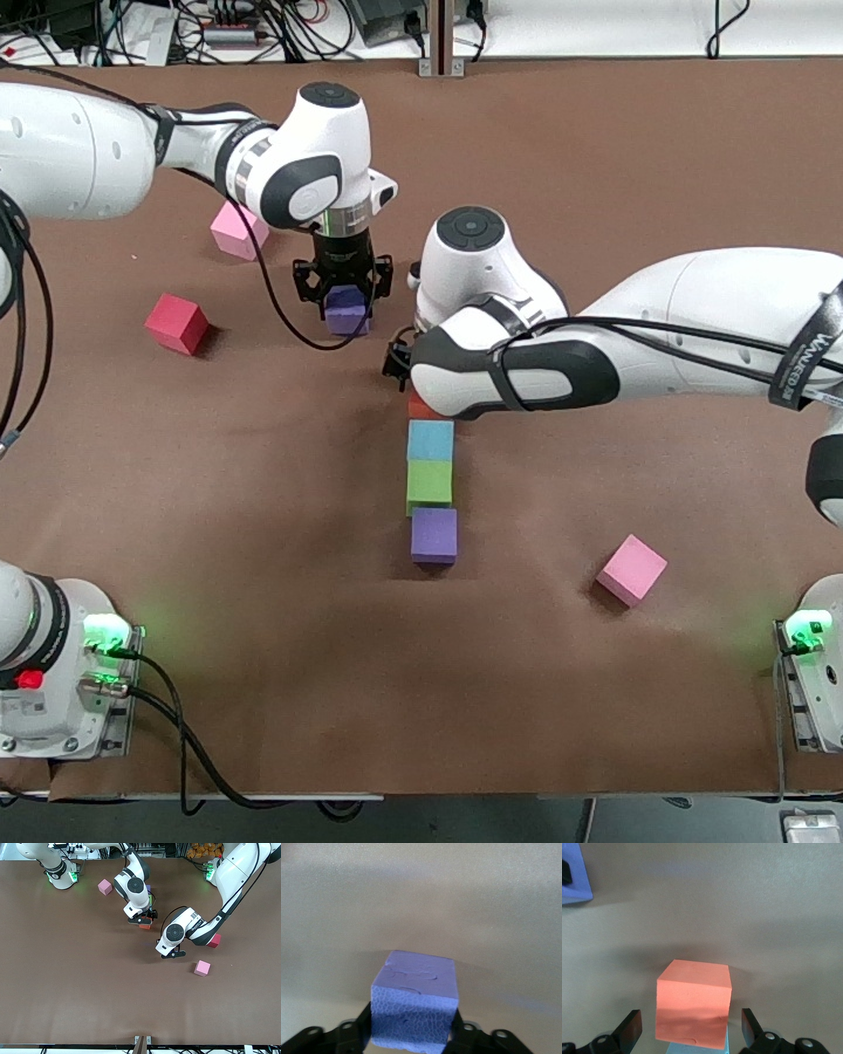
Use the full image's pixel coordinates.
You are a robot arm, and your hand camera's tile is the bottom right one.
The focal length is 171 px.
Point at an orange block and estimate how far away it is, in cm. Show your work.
Location: (694, 1003)
Edges: (656, 999), (729, 1007)
Size in the image = √((729 - 656)² + (1007 - 999)²) = 73 px
Real size ≈ 5.6 cm
Depth = focal length × real size / size in the image = 171 × 5.6 / 73 = 13.1 cm
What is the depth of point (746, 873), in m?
0.162
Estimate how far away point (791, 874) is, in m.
0.159
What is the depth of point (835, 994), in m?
0.181
